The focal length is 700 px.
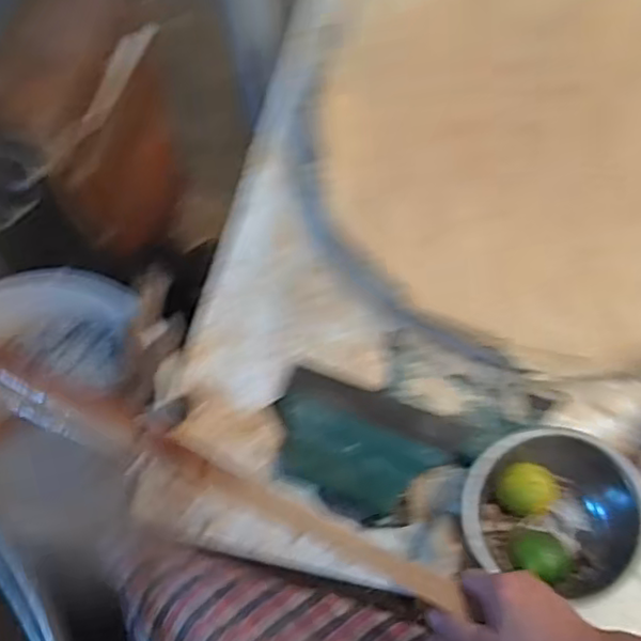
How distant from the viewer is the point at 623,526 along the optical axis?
628 mm

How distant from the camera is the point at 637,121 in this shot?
891 millimetres

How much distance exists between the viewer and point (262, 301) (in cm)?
81.5

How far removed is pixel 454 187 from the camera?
2.719ft

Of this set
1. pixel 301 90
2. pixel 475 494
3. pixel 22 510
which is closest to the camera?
pixel 475 494

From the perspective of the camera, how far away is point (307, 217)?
838 millimetres

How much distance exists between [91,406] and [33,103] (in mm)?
612

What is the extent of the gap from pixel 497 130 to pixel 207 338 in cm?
40.2

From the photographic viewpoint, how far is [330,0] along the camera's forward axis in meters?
1.012

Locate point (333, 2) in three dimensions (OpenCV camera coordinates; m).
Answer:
(0.021, -0.400, 1.009)

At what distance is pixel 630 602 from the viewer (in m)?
0.624

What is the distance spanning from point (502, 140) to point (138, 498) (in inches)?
22.08

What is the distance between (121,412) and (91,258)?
585 millimetres

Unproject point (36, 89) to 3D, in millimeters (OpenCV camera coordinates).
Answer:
(-437, -344, 1201)

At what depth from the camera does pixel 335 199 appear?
824 millimetres

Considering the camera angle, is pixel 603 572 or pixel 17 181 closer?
pixel 603 572

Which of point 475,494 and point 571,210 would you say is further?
point 571,210

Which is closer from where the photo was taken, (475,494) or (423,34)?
(475,494)

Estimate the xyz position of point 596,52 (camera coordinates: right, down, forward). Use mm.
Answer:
(332, -309, 896)

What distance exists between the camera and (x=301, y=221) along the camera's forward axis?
33.21 inches

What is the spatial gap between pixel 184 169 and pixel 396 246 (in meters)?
0.900

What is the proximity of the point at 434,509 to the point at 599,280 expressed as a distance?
0.335 metres

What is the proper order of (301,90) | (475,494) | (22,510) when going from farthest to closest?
(301,90) > (22,510) > (475,494)
